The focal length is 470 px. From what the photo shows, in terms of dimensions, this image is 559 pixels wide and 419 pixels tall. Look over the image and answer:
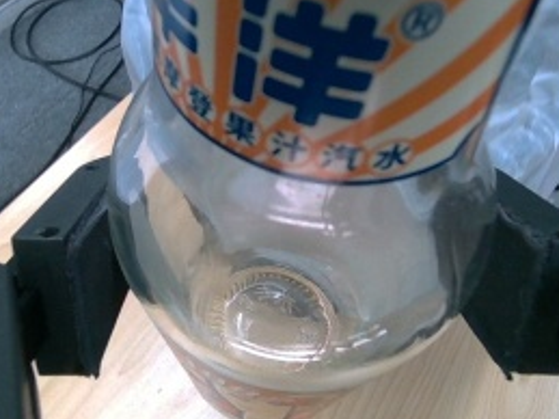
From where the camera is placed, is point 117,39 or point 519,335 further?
point 117,39

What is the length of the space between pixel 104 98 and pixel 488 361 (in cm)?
127.0

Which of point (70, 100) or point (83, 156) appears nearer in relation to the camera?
point (83, 156)

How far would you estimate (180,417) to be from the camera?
0.386 metres

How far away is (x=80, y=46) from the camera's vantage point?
1.470 metres

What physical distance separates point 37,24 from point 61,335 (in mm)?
1762

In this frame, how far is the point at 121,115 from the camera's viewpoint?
540mm

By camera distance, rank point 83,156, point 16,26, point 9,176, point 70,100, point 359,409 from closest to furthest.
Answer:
point 359,409 < point 83,156 < point 9,176 < point 70,100 < point 16,26

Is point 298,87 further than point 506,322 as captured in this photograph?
No

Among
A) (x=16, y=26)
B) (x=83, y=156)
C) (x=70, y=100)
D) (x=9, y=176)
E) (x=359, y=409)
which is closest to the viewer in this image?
(x=359, y=409)

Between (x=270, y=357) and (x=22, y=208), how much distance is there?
1.581 feet

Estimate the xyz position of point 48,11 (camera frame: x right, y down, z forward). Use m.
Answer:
(-0.800, -0.684, 1.551)

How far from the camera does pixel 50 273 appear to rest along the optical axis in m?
0.073

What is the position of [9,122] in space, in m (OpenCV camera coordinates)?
(-0.788, -0.255, 1.314)

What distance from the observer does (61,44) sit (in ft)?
4.841

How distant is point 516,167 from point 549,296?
0.174m

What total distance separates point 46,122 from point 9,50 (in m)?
0.355

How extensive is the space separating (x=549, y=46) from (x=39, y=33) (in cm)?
163.7

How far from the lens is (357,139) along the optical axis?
55 mm

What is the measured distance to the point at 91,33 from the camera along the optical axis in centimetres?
150.1

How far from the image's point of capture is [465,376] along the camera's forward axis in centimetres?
41.2

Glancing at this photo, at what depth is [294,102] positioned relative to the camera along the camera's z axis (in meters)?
0.051

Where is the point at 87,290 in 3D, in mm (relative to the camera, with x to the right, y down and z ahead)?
(-33, 14, 78)
